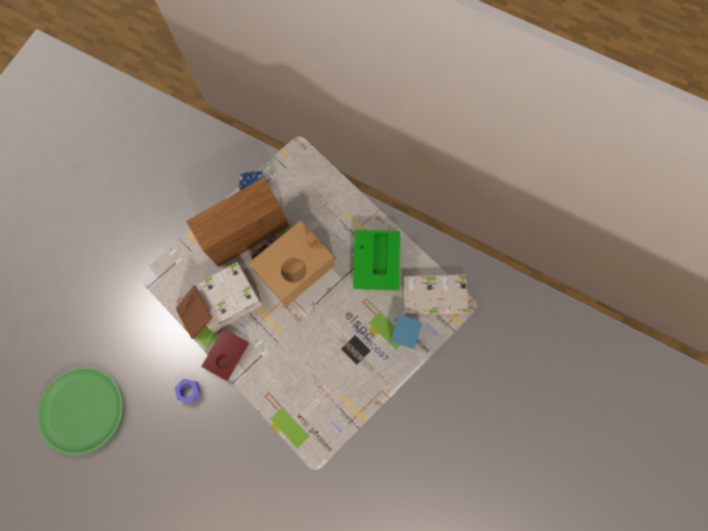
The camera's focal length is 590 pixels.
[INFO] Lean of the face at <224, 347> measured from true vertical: 90 degrees
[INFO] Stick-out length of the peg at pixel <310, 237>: 38 mm
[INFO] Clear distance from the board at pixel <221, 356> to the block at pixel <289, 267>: 93 mm
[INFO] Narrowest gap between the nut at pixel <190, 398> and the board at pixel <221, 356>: 26 mm
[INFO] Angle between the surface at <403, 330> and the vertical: 90 degrees
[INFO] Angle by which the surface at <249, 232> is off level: 90 degrees
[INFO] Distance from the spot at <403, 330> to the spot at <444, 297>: 104 mm
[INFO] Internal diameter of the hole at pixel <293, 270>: 46 mm
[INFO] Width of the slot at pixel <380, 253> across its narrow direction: 26 mm
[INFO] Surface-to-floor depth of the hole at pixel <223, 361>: 9 mm
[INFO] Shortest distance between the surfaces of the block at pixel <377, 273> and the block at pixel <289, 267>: 35 mm
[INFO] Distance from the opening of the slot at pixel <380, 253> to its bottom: 12 mm
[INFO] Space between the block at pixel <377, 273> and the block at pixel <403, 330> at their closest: 54 mm
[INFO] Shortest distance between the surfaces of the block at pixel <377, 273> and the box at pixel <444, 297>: 7 mm
